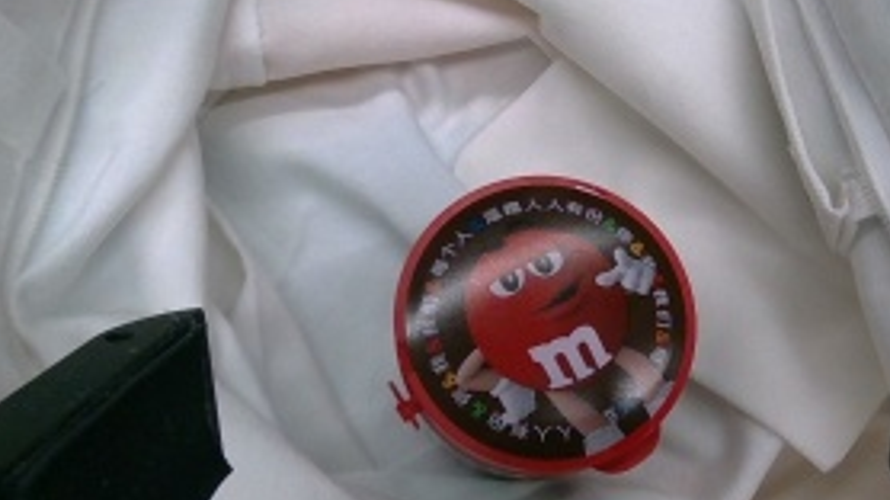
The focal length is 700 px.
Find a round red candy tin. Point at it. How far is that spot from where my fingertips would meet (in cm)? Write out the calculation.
Where the fingertips would meet: pixel (565, 379), depth ≈ 11.4 cm
Round red candy tin: pixel (545, 302), depth ≈ 14.5 cm
Ahead = object depth − fingertip depth = 14.5 − 11.4 = 3.1 cm
Right of the fingertips ≈ -0.1 cm
Down from the fingertips ≈ -1.4 cm
Total distance = √(ahead² + right² + down²) = √(3.1² + (-0.1)² + (-1.4)²) = 3.4 cm
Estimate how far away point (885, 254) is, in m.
0.167
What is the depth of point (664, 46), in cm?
20.6
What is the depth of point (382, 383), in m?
0.216
